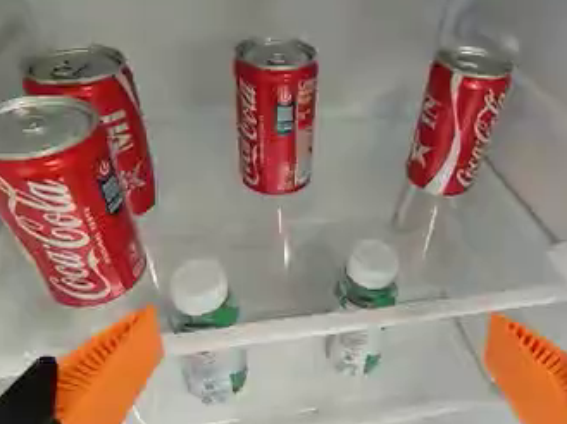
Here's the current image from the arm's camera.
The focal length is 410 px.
width across the can (millimeters) = 54
viewer distance to the can (millimeters) = 272
the can overall length (millimeters) = 109
